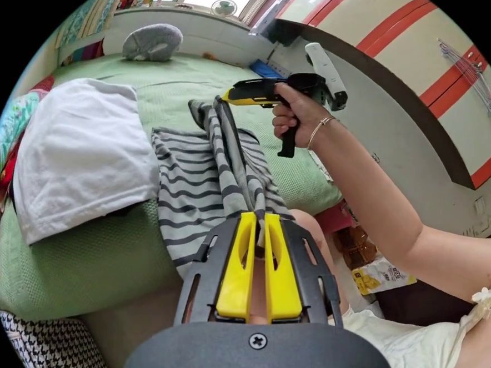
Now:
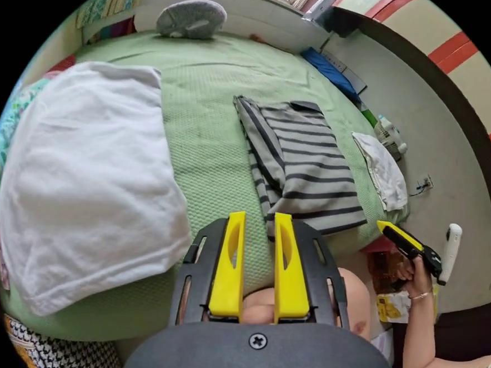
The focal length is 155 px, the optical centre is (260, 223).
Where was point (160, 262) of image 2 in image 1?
[141, 194]
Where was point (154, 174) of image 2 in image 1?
[139, 144]
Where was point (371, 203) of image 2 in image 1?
[312, 174]
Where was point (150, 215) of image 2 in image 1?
[137, 164]
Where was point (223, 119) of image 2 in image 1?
[181, 122]
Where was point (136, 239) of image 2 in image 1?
[127, 178]
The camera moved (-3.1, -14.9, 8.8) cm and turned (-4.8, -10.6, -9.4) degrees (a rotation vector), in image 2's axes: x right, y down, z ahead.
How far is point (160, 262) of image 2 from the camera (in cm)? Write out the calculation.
Same point in image 1: (141, 194)
Lens distortion: too large to triangulate
Depth by eye ≈ 16.4 cm
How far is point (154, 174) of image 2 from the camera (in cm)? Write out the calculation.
Same point in image 1: (139, 144)
Lens distortion: too large to triangulate
Depth by eye ≈ 16.2 cm
